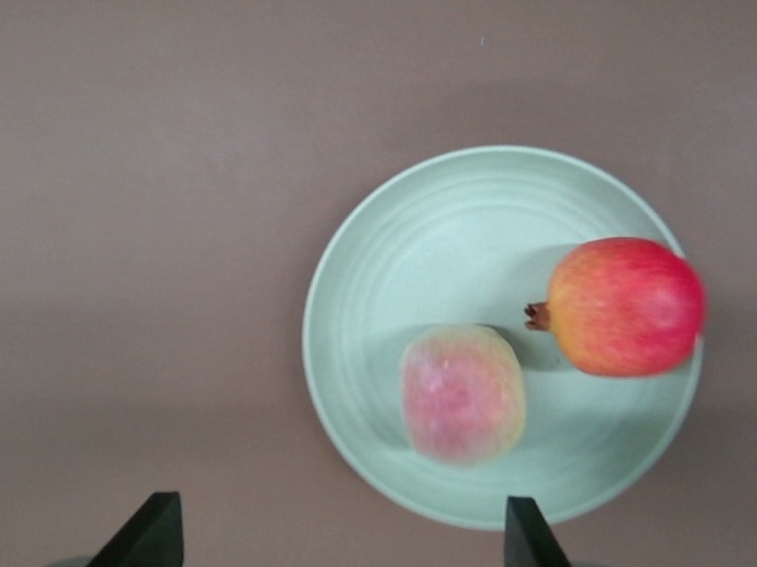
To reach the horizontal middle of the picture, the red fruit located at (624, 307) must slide left.
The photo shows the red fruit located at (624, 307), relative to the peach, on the right.
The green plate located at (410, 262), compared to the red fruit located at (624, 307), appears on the left side in the image.
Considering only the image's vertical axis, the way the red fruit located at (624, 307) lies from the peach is up.
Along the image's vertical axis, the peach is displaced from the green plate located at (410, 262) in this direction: down.
